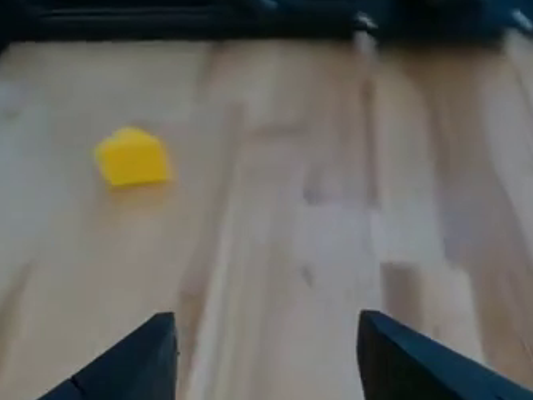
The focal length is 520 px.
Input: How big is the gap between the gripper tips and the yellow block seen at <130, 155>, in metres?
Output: 0.225 metres
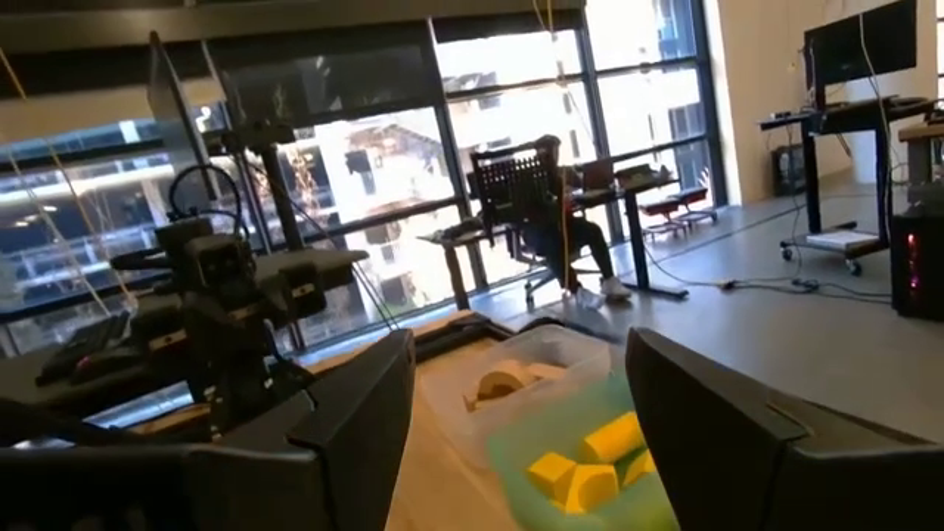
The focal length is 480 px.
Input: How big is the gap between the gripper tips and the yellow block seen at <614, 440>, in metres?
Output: 0.349 metres
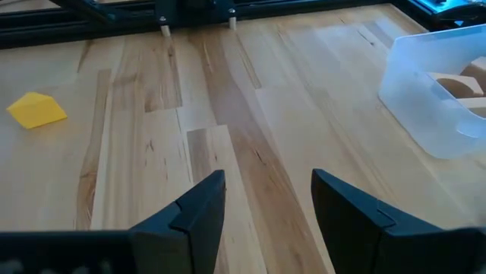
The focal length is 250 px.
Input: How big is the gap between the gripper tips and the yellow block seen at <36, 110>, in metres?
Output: 0.276 metres
